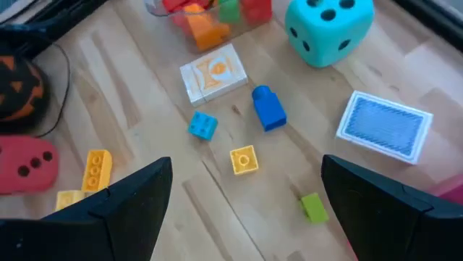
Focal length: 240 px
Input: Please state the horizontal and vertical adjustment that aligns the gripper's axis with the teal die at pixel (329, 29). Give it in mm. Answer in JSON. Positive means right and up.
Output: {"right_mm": 102, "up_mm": 68}
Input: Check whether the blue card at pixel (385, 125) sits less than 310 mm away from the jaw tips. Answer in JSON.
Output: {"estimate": true}
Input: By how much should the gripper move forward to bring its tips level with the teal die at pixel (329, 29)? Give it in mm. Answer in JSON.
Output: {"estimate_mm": 193}
